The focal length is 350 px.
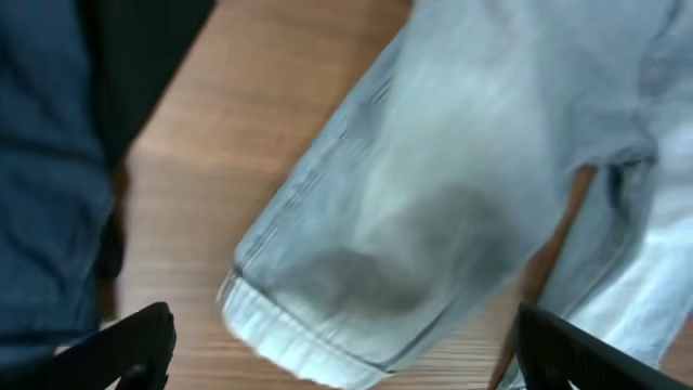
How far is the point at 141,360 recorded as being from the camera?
0.080 m

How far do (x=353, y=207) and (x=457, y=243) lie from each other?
0.089 metres

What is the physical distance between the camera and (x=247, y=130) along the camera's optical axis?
0.234 m

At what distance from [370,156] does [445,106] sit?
63 mm

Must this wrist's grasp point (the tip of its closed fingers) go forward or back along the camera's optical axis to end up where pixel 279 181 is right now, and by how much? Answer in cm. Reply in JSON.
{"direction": "forward", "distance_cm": 15.2}

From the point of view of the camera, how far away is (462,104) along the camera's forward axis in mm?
247

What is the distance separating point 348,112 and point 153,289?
18.6 centimetres

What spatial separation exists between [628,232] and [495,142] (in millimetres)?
191

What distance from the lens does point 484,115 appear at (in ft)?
0.826

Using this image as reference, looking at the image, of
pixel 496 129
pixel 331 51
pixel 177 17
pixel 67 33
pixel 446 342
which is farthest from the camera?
pixel 446 342

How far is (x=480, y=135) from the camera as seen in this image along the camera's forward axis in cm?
25.6

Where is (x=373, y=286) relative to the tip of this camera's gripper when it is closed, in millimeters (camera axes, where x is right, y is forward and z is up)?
(21, 178, -37)

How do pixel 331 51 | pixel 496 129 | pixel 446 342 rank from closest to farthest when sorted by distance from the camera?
pixel 331 51 → pixel 496 129 → pixel 446 342

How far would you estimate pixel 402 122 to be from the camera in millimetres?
246

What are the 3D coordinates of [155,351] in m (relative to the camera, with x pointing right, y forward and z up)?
(-0.047, 0.086, -0.038)

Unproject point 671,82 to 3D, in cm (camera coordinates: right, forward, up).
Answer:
(28.1, 30.1, 9.8)

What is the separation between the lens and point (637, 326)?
0.370 metres

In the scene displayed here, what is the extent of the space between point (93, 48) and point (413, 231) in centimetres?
23.2

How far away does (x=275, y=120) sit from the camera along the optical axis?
23.7cm

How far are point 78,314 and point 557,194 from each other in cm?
35.2

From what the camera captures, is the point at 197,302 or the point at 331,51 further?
the point at 197,302

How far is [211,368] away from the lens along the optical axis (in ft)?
0.897

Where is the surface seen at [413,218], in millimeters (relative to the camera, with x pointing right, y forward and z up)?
(50, 267, -17)

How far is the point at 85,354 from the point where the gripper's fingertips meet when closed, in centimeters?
5.7

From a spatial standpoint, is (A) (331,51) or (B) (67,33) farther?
(A) (331,51)

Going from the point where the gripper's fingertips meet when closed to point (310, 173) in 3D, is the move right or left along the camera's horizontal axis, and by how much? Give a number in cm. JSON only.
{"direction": "left", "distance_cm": 2.5}

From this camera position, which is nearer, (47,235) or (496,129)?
(47,235)
